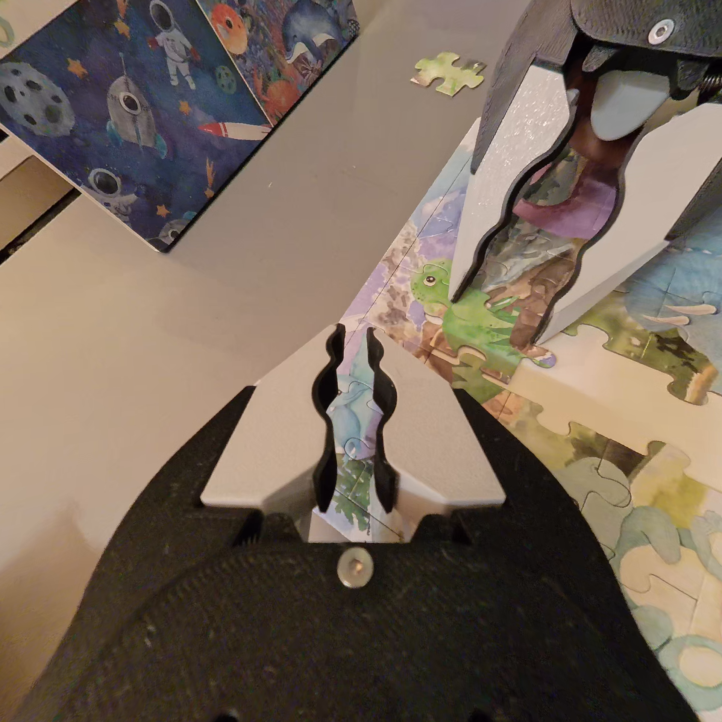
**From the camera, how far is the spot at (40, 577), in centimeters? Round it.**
It's 17 centimeters away.

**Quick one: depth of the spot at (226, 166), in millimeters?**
Estimated at 250 millimeters.

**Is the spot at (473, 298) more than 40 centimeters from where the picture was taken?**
No.

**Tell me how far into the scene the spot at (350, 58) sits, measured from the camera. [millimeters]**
293 millimeters, roughly.

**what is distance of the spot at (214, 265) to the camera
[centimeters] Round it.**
23 centimeters, roughly.

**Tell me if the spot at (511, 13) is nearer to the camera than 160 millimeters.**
No.

